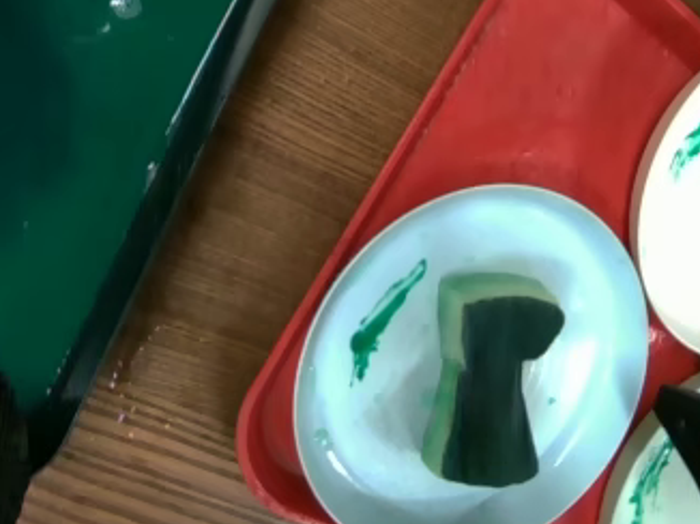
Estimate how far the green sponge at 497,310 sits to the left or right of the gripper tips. right by 5.4 centimeters
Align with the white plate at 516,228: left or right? right
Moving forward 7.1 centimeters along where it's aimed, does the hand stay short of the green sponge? yes
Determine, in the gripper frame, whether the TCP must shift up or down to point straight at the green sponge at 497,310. down
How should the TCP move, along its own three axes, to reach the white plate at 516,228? right by 6.9 centimeters / down by 10.4 centimeters / forward by 21.7 centimeters
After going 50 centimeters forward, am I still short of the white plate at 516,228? no
